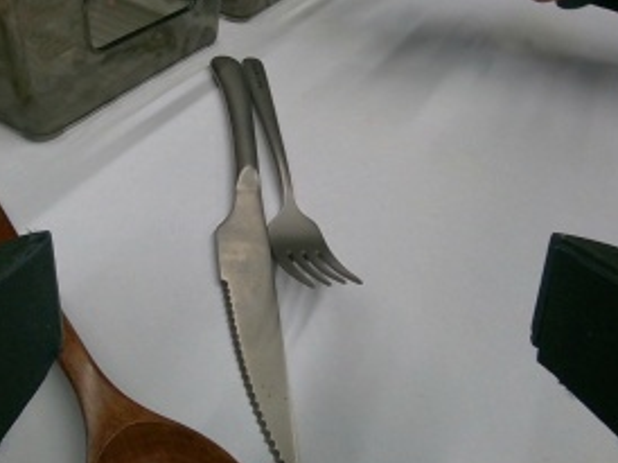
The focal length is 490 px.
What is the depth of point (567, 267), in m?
0.075
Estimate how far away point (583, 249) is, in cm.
7.4
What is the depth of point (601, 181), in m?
0.267
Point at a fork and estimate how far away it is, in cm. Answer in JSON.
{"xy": [303, 256], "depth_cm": 19.4}
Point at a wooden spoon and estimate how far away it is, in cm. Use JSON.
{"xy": [147, 450], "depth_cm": 12.5}
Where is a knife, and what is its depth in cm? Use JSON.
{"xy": [244, 256], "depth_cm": 19.0}
